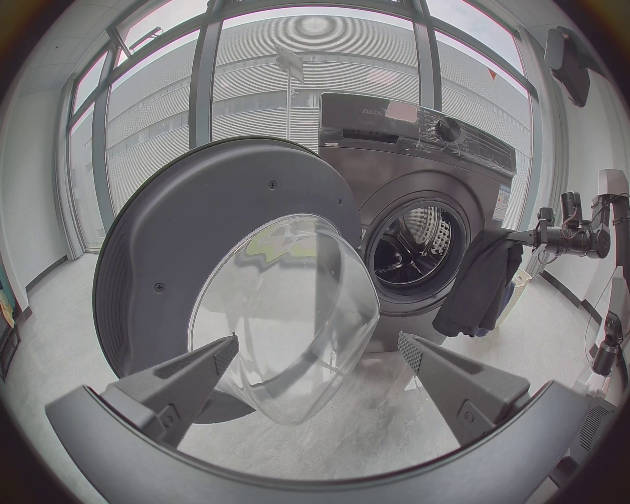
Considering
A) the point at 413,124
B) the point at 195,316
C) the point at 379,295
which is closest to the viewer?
the point at 195,316

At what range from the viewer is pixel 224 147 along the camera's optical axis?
11.9cm

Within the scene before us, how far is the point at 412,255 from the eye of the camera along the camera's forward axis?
743 mm

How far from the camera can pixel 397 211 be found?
37.3 cm

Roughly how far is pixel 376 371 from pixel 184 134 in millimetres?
1661

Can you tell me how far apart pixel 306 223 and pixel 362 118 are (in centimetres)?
26.9

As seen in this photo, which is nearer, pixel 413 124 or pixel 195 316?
pixel 195 316

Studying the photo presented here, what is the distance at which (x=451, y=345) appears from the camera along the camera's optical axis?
61.1 cm

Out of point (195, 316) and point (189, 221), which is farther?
point (195, 316)

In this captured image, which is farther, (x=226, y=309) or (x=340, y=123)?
(x=340, y=123)

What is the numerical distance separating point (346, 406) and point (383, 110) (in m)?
0.829

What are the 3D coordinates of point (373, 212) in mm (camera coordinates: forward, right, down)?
(387, 139, -94)

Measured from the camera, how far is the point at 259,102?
0.852 meters

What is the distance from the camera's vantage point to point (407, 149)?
305mm

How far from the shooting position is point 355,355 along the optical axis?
26.4 centimetres

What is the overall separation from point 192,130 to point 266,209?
1188mm

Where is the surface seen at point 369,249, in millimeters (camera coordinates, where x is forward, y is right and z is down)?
(424, 139, -5)

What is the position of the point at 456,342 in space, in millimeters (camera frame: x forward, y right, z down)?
(616, 691, 444)

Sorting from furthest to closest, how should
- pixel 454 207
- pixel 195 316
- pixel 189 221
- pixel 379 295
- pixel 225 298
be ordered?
pixel 379 295
pixel 454 207
pixel 225 298
pixel 195 316
pixel 189 221

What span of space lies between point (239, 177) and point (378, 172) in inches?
12.35

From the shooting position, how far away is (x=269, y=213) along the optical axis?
160 millimetres

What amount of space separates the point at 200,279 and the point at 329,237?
0.515 feet

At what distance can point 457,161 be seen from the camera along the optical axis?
0.980 ft
